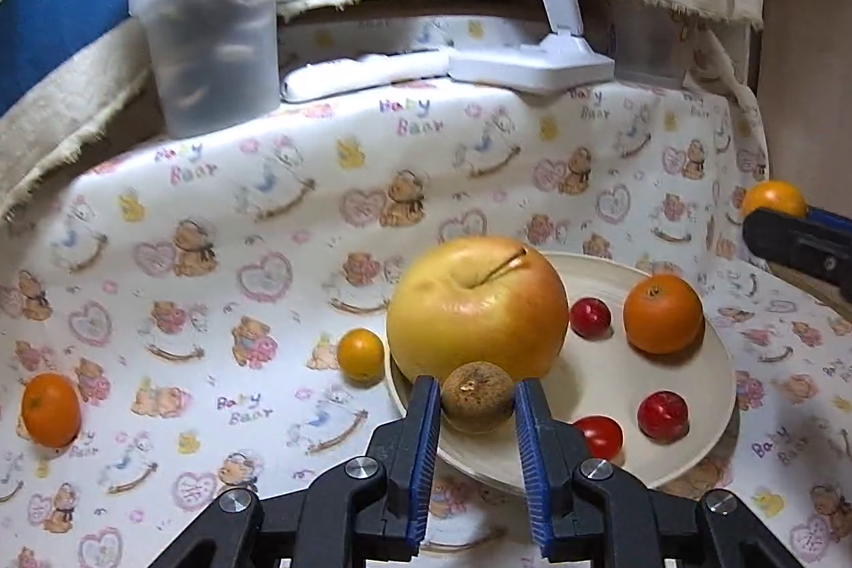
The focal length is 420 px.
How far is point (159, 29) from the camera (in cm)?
14.6
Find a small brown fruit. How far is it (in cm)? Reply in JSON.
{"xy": [479, 395], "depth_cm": 11.9}
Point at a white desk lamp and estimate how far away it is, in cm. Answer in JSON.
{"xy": [530, 64], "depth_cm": 22.6}
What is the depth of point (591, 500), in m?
0.070
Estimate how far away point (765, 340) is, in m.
0.259
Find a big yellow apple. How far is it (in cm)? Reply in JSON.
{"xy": [479, 306], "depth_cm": 16.9}
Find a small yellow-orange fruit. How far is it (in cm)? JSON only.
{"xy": [361, 354], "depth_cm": 22.2}
